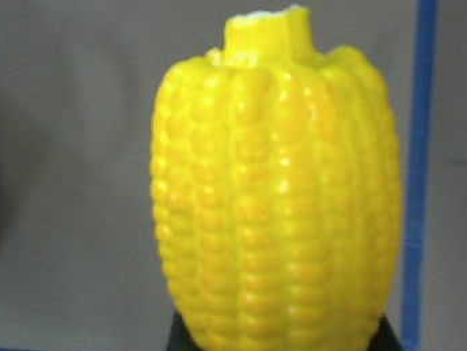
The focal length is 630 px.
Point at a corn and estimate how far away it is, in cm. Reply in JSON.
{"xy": [274, 187], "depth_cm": 10.8}
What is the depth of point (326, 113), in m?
0.11
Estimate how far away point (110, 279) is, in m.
0.33
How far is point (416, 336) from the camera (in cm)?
32.2
